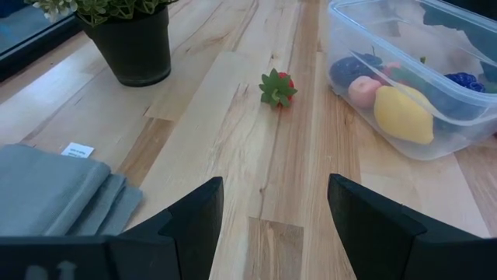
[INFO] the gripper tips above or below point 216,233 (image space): above
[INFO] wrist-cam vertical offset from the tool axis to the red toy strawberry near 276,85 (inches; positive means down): -0.9
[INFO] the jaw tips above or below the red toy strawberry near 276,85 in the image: below
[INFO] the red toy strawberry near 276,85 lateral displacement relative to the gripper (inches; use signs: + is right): +0.6
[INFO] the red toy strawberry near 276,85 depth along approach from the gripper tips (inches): 6.4
